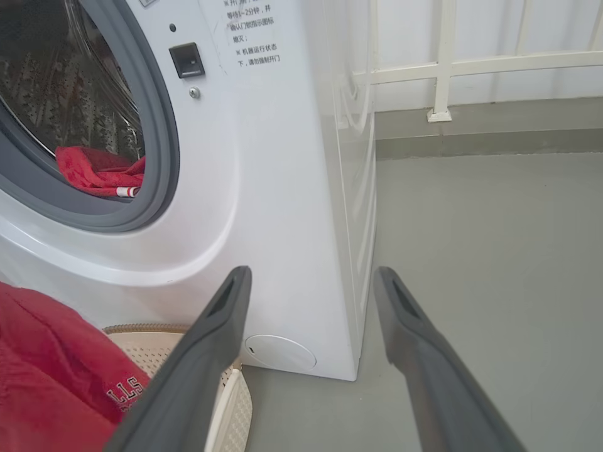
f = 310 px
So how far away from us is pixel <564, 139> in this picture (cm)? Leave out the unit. 79.0
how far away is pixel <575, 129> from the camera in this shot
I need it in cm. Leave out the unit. 77.2
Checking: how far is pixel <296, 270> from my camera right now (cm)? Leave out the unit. 29.9
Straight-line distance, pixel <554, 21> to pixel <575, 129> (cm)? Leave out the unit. 28.0
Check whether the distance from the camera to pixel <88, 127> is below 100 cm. yes
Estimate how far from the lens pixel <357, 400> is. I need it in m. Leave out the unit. 0.424
